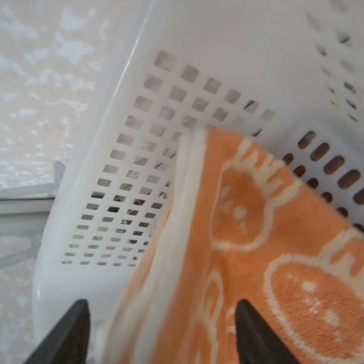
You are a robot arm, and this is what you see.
Distance the end effector must still advance to come level with the white basket @ (103,137) (m)?
0.056

From the fingertips, how far forward (along the gripper axis) is the orange towel @ (289,259) (m)?
0.025

distance left right from fingers to the white basket @ (103,137) (m)? Use signs: + is right.
-0.028

How much lateral travel brings the tool tip in line with the orange towel @ (289,259) (m)? Use signs: + is right.
+0.060

